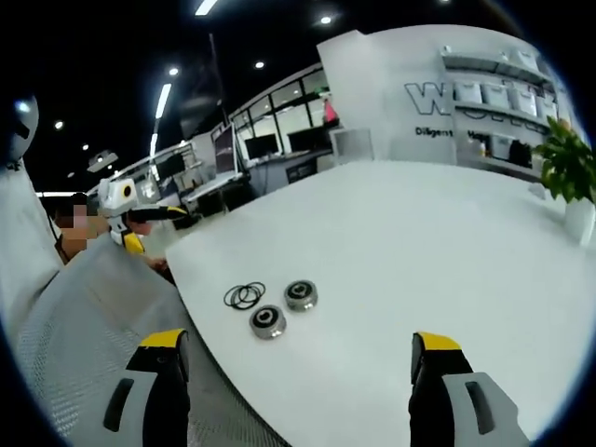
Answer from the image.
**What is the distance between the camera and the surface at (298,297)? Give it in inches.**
9.1 inches.

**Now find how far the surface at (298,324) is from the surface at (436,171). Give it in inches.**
33.7 inches.

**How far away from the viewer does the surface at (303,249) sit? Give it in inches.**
14.4 inches.

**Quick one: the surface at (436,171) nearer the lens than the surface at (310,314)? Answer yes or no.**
No.

